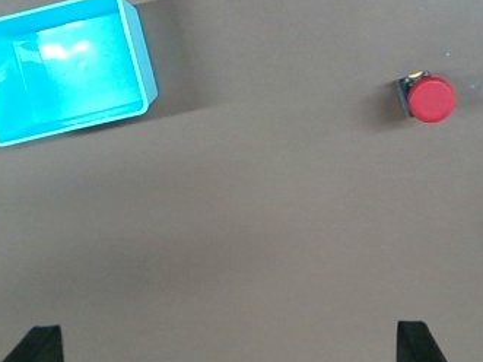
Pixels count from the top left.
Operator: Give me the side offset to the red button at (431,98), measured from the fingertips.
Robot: Close to 14.4 centimetres to the right.
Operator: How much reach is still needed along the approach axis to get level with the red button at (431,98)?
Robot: Roughly 30.9 centimetres.
